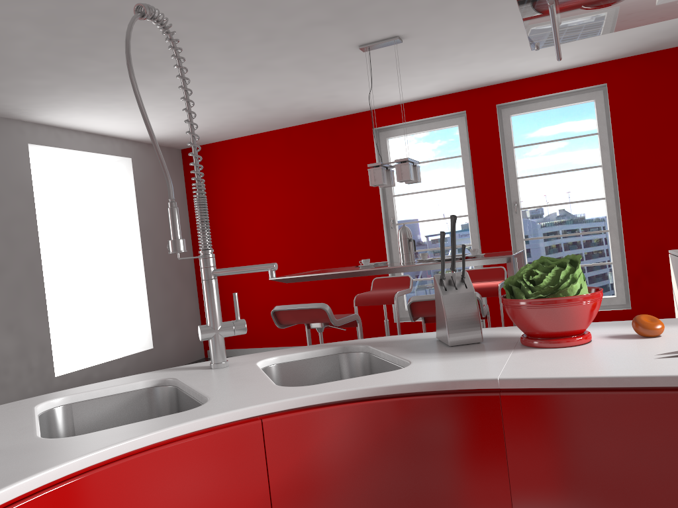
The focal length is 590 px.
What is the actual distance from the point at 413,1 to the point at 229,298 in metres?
4.47

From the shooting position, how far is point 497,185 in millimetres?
5839

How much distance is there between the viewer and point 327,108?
6.02 m

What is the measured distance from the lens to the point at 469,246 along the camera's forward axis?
20.0 ft

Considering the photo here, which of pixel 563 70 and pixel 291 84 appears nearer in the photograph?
pixel 291 84

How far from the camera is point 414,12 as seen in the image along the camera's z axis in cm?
373

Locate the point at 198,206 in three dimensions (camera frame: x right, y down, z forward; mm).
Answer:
(-367, -125, 1534)

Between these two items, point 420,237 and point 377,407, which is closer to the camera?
point 377,407

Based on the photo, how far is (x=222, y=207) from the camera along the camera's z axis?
23.2ft

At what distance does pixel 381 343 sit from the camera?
164 centimetres

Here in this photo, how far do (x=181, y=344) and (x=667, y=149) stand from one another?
5445mm

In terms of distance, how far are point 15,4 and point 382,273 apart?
260cm

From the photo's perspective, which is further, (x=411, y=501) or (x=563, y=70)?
(x=563, y=70)

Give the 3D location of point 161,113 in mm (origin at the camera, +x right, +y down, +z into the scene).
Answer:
(-1655, -1315, 5486)

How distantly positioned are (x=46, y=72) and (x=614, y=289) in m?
5.15

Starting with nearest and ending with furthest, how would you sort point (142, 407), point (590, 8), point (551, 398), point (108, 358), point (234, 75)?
point (551, 398) < point (590, 8) < point (142, 407) < point (234, 75) < point (108, 358)

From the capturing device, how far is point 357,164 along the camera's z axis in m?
6.39

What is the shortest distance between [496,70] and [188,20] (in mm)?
2954

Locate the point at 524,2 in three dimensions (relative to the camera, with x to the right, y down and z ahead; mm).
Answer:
(387, -526, 1229)

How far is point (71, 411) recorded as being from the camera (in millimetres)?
1403

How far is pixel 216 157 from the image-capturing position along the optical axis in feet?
23.2

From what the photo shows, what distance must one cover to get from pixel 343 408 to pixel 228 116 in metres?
5.16

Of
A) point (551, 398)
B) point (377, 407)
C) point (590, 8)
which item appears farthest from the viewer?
point (590, 8)
